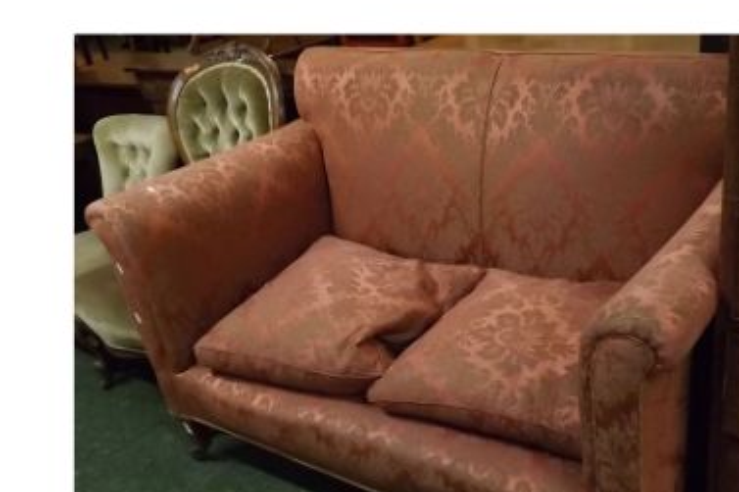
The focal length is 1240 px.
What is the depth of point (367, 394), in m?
2.748
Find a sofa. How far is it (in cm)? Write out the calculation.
Pixel: (475, 277)
Endpoints: (104, 242), (710, 318)
Size in pixels = √((710 - 104)² + (318 - 242)²) = 611 px
Actual size ≈ 140.5 cm
Depth = focal length × actual size / size in pixels = 1240 × 140.5 / 611 = 285.1 cm
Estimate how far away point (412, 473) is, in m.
2.649
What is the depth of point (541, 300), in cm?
278.9
